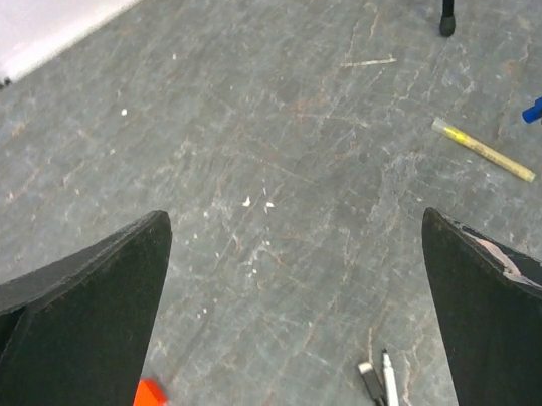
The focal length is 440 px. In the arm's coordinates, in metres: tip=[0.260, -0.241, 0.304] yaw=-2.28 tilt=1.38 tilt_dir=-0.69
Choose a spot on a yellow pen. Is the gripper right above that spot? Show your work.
Yellow pen: pixel (439, 125)
Spot straight below the gripper: (324, 334)
Gap right in the image: about 0.138 m
Gap up in the image: about 0.216 m
Image right, in the arm's axes = (cos(yaw), sin(yaw)) = (cos(-2.28), sin(-2.28)) = (-0.651, -0.759)
Image up, in the arm's axes = (-sin(yaw), cos(yaw)) = (0.759, -0.651)
Move = gap right * image right + gap up * image up = 0.138 * (-0.651, -0.759) + 0.216 * (0.759, -0.651) = (0.074, -0.245) m
Target = tip + move = (0.260, -0.241) + (0.074, -0.245) = (0.334, -0.486) m
Length of the move = sqrt(0.074^2 + (-0.245)^2) = 0.256 m
Lined up (within 0.02 m)? 0.256 >= 0.02, so no
